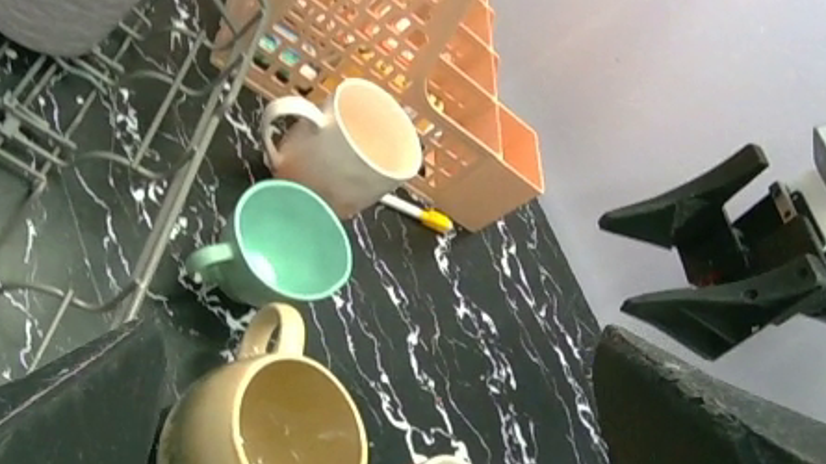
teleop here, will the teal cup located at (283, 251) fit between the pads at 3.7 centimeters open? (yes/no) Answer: No.
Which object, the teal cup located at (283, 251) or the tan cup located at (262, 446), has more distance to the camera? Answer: The teal cup.
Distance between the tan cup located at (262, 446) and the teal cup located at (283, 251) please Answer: Approx. 15.1 centimeters.
